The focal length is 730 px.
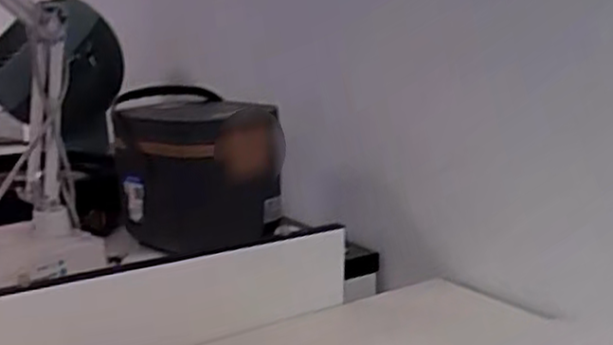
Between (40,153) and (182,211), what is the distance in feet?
0.722

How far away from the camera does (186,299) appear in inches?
29.95

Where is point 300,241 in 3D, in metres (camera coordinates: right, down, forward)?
(-0.006, 0.071, 0.746)

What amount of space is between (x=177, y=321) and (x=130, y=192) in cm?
23.9

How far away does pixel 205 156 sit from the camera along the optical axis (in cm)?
89.3

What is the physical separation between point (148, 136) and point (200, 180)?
0.085m

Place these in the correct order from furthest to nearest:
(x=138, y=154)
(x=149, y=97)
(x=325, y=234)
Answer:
(x=149, y=97), (x=138, y=154), (x=325, y=234)

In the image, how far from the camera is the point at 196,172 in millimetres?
913

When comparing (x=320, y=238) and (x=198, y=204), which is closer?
(x=320, y=238)

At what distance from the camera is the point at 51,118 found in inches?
31.60

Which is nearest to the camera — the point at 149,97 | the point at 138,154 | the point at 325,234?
the point at 325,234

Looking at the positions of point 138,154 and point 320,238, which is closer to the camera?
point 320,238

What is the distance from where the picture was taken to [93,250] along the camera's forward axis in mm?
801

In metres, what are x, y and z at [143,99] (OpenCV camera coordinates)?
(-0.221, -0.098, 0.989)

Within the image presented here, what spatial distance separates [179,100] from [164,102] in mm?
21

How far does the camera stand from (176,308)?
764mm

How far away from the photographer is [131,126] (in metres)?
0.930

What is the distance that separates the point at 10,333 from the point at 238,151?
0.327m

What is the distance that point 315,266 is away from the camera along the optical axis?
0.795 meters

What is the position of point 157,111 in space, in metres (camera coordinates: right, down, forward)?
(-0.196, -0.080, 0.961)

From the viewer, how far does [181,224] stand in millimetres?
956

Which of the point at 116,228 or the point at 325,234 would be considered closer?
the point at 325,234

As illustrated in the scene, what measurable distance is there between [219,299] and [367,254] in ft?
0.823
